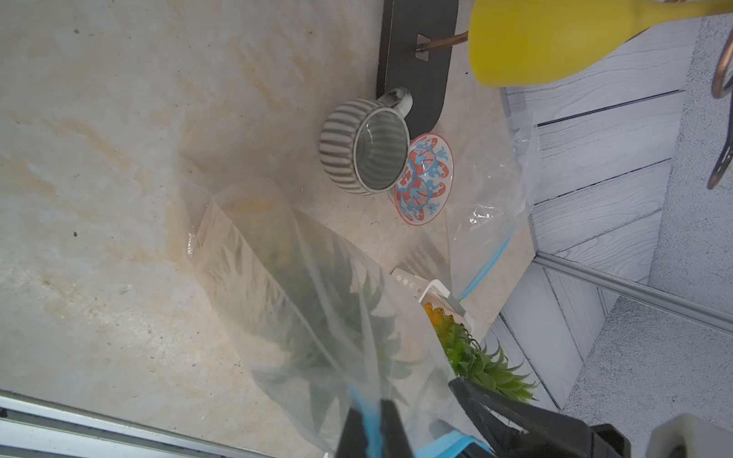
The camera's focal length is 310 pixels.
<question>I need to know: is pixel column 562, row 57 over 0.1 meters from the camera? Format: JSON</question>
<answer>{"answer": true}</answer>
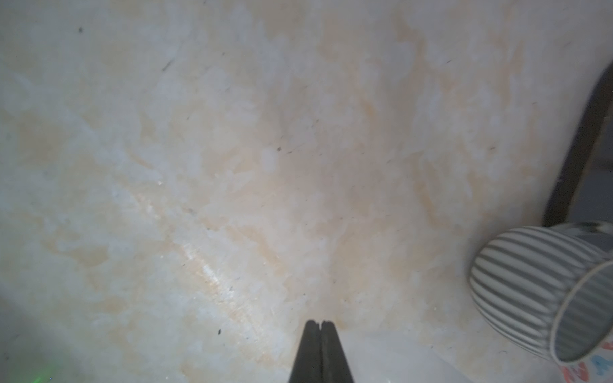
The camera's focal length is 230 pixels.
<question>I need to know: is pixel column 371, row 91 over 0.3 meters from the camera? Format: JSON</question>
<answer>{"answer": false}</answer>
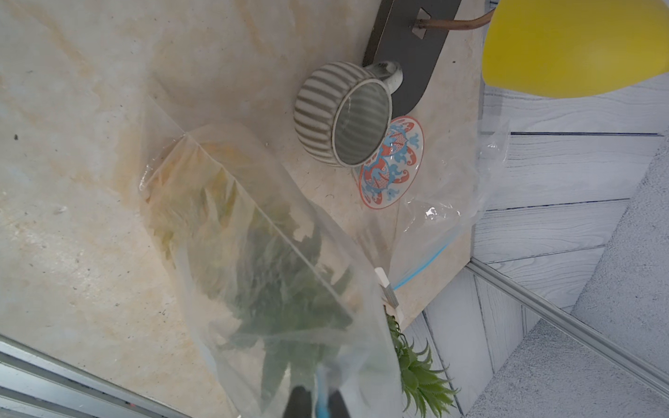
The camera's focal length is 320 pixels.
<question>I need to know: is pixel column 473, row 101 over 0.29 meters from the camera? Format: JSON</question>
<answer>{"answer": true}</answer>
